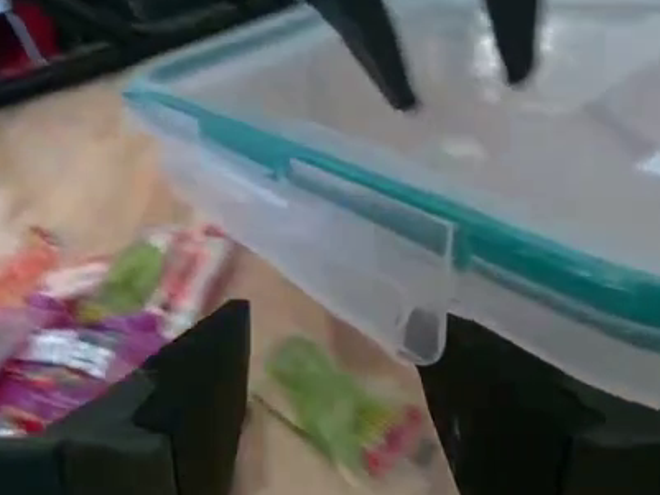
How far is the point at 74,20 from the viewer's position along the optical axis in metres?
0.532

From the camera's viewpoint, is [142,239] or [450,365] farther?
[142,239]

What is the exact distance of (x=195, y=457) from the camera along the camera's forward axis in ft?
0.212

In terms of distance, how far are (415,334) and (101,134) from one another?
416 mm

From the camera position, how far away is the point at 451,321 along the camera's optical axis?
0.310 ft

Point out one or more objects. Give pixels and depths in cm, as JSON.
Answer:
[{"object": "green packet", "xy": [330, 403], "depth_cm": 17.7}]

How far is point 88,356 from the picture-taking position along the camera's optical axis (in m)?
0.206

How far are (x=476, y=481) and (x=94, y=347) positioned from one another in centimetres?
17.0

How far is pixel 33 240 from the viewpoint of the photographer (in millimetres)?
312

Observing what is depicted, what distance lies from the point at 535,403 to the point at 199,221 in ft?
0.809

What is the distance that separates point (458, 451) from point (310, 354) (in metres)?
0.111

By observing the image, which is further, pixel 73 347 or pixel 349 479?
pixel 73 347

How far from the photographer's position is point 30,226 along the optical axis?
1.085 ft

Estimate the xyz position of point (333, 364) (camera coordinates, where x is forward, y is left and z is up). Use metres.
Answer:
(0.191, -0.001, -0.041)

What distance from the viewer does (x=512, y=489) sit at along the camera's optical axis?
0.242 feet

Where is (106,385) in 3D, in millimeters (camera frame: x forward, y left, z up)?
(196, 84, -52)

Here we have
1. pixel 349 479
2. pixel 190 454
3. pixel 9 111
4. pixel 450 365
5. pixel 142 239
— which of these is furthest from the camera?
pixel 9 111

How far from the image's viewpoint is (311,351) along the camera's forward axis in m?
0.198
